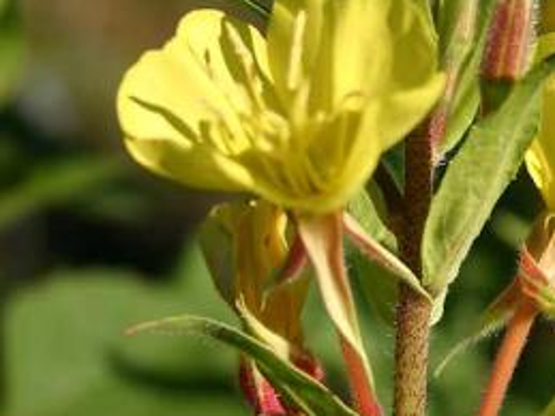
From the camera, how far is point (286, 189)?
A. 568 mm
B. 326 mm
B
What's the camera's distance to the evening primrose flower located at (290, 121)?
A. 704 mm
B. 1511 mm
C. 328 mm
C
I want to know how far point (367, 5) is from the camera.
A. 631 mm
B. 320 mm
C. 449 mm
B
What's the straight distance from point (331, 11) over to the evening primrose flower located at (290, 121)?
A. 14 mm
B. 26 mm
A
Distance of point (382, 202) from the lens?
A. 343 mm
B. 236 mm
A
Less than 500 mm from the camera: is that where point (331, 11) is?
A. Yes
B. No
A
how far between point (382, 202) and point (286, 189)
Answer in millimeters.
20 mm
